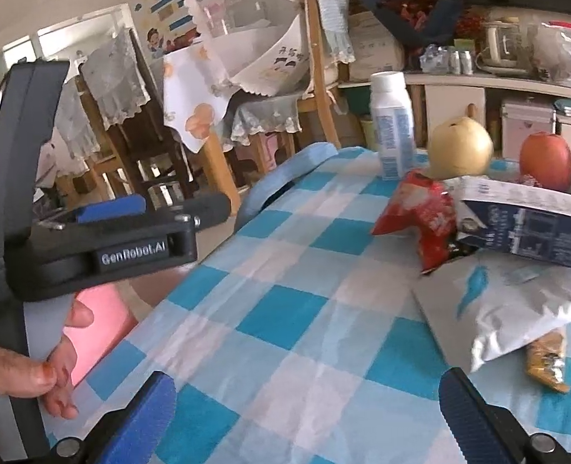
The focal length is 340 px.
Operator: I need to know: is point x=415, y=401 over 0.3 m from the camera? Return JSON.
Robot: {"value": false}
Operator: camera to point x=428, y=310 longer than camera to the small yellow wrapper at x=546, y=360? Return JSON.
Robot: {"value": true}
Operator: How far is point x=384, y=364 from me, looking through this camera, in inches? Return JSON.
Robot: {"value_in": 7.7}
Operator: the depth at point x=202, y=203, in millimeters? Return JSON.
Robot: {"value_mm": 184}
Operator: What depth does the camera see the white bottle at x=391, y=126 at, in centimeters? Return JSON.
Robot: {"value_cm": 37.7}
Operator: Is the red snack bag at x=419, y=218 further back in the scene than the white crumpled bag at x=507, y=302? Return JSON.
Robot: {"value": true}
